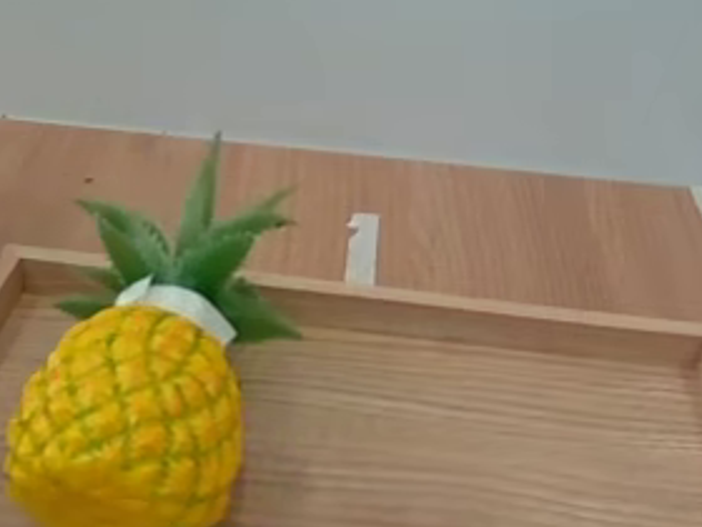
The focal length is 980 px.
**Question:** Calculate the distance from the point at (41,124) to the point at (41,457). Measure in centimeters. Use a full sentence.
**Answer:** The distance from the point at (41,124) to the point at (41,457) is 30.2 cm.

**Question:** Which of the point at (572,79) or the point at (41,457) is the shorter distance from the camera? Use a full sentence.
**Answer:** For the point at (572,79) versus the point at (41,457), closer to the camera is the point at (41,457).

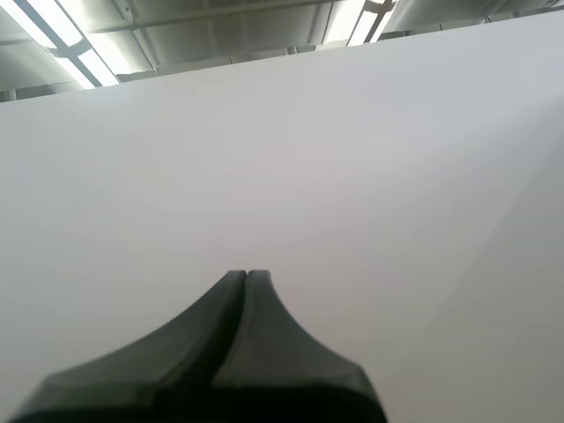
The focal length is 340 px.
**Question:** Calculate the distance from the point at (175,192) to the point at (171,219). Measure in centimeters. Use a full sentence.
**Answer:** The distance from the point at (175,192) to the point at (171,219) is 4.2 cm.

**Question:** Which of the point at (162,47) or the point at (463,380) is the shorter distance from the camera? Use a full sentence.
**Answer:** For the point at (162,47) versus the point at (463,380), closer to the camera is the point at (463,380).

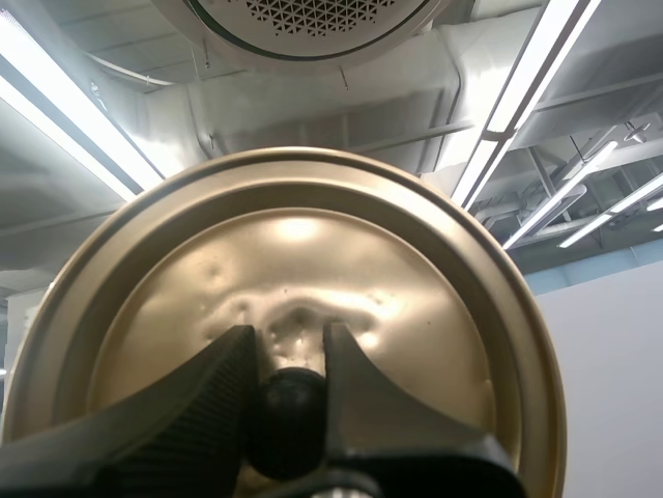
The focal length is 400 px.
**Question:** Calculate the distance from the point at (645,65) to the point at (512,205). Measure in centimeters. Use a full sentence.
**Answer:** The distance from the point at (645,65) to the point at (512,205) is 235.5 cm.

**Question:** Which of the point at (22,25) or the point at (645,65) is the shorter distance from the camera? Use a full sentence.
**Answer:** For the point at (22,25) versus the point at (645,65), closer to the camera is the point at (22,25).

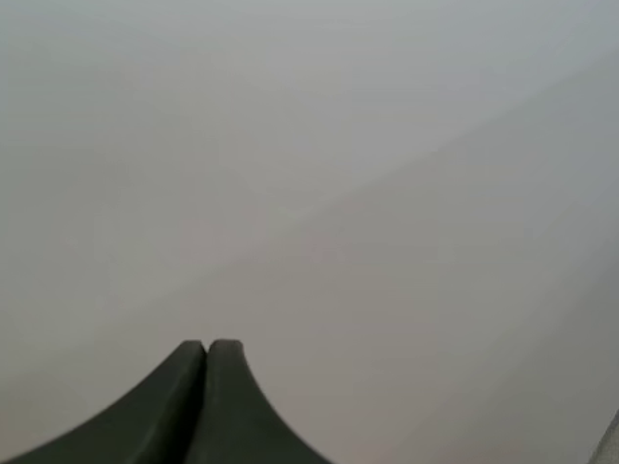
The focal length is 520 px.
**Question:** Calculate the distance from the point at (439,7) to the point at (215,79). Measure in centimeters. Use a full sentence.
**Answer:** The distance from the point at (439,7) to the point at (215,79) is 14.8 cm.

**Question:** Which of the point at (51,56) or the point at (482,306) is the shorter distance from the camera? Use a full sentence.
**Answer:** For the point at (51,56) versus the point at (482,306), closer to the camera is the point at (51,56).

